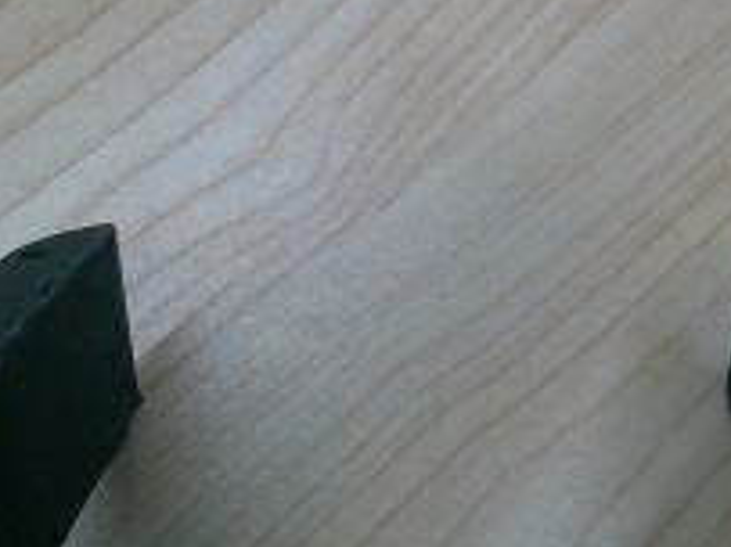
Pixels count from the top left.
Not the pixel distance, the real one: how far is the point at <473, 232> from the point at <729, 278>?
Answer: About 0.038 metres.
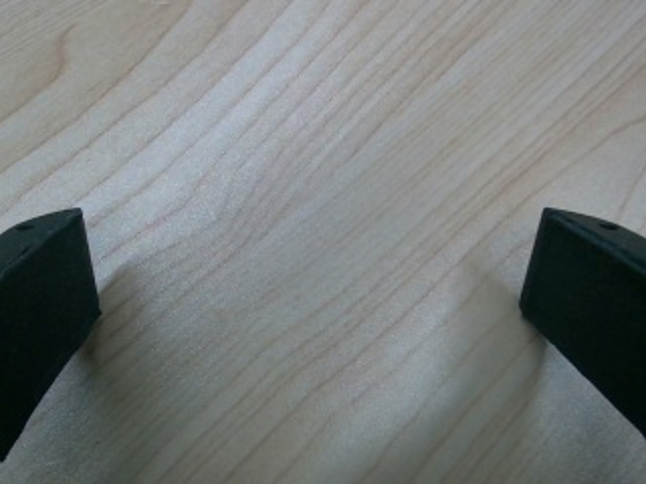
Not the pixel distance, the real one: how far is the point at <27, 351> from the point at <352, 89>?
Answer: About 0.101 metres.
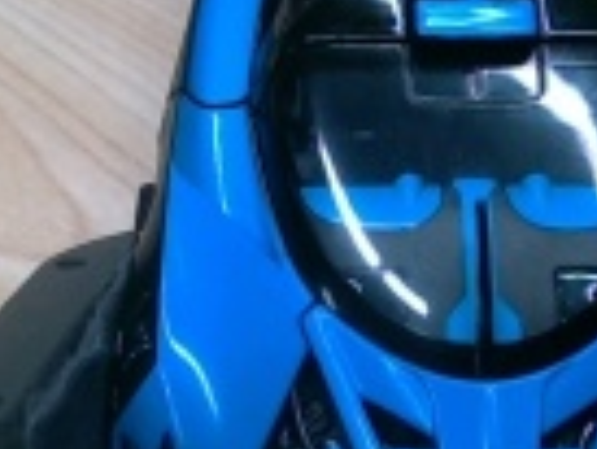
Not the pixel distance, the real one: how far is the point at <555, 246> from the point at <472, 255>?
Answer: About 0.007 metres.
